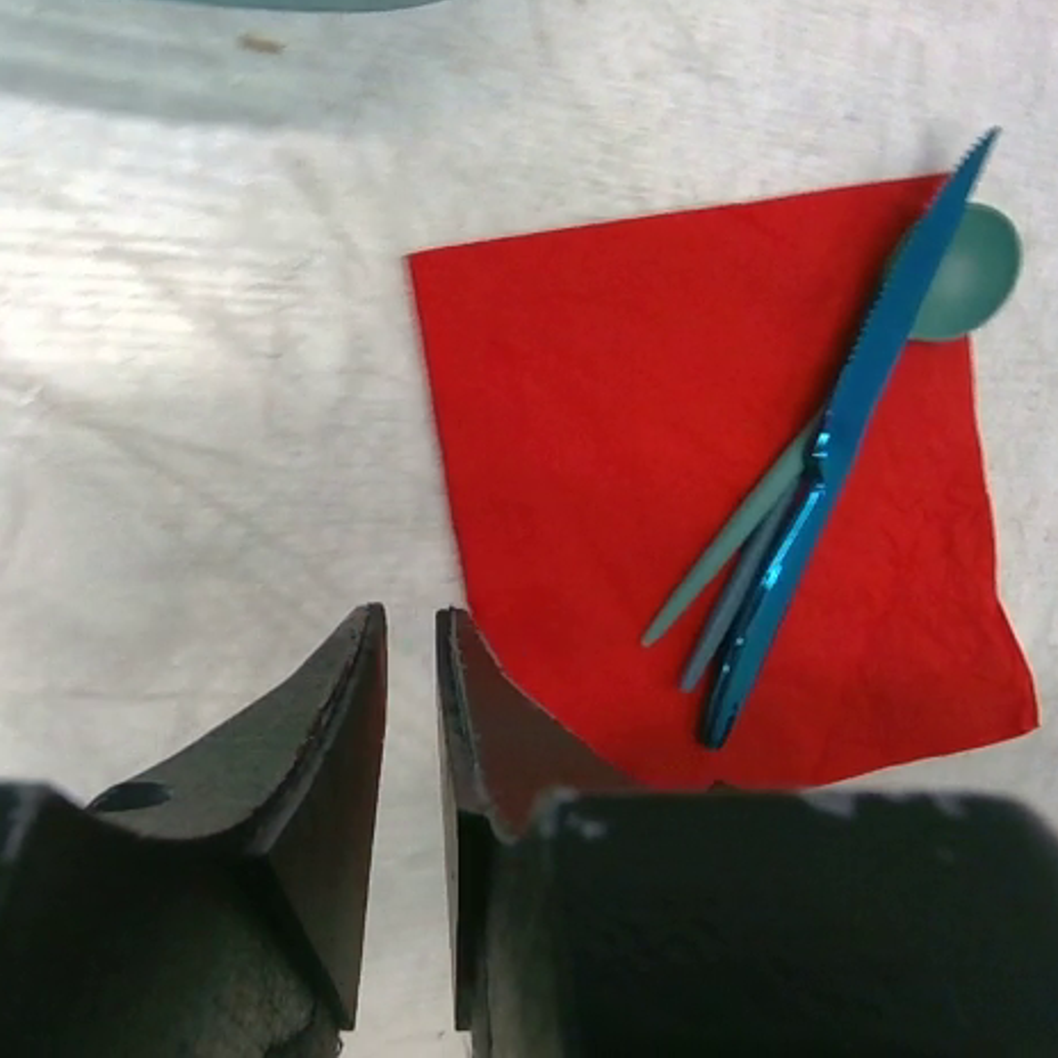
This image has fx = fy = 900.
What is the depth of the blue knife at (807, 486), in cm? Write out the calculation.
True size ~ 18.8 cm
Edges: (702, 720), (949, 176)
Size in pixels = sqrt((949 - 702)**2 + (720 - 176)**2) = 597 px
Distance = focal length * true size / size in pixels = 900 * 18.8 / 597 = 28.3 cm
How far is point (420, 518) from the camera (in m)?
0.259
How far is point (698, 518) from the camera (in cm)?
28.8
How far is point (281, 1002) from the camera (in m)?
0.066
